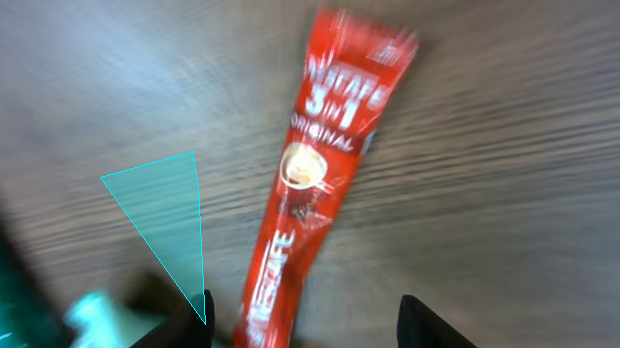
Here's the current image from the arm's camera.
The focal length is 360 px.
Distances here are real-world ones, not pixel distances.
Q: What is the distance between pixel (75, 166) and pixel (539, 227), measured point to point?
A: Approximately 194mm.
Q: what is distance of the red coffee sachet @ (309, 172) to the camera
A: Approximately 126mm.
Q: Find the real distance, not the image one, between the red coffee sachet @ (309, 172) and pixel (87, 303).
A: Approximately 106mm.
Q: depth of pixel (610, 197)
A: Approximately 123mm.
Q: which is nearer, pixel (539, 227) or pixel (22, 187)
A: Pixel (539, 227).
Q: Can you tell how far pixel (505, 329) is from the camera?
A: Approximately 146mm.
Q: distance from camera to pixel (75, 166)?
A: Approximately 159mm.
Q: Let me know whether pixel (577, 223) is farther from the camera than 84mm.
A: Yes.
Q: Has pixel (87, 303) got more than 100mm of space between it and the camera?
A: Yes.
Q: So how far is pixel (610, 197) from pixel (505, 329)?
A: Approximately 65mm.
